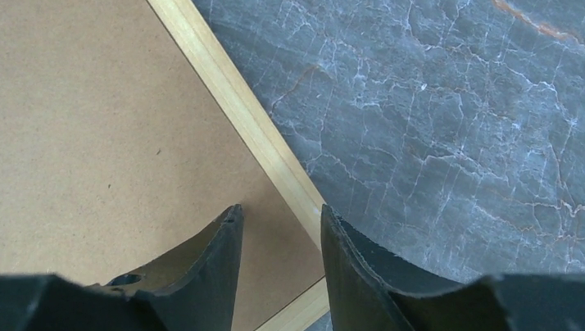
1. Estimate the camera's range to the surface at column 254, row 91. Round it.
17 cm
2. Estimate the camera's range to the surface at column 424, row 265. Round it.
19 cm
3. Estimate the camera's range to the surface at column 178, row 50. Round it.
15 cm
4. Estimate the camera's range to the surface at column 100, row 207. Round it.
14 cm
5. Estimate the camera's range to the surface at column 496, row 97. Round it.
20 cm
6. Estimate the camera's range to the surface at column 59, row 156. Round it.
14 cm
